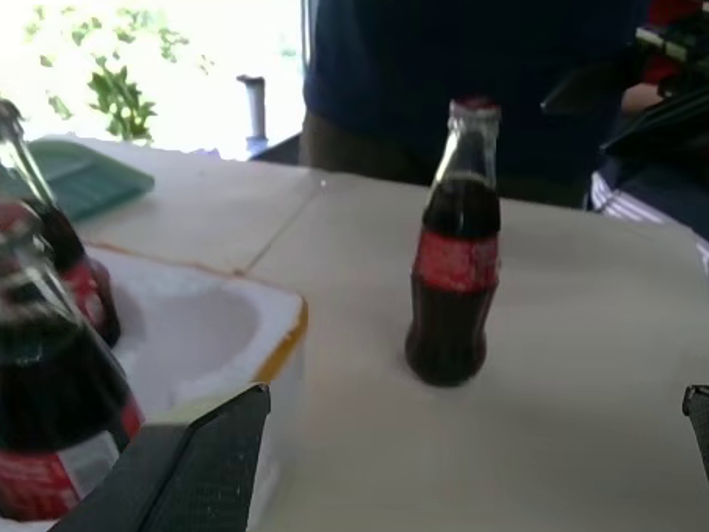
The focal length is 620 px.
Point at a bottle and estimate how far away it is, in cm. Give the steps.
Position in the image: (454, 277)
Edges: (444, 386), (470, 101)
Apparent span = √((470 − 444)² + (386 − 101)²) = 286 px
Actual span ≈ 17.2 cm
Depth = focal length × actual span ÷ apparent span = 620 × 17.2 ÷ 286 = 37.3 cm
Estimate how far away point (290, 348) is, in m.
0.289
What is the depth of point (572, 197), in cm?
76.7
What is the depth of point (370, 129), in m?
0.755
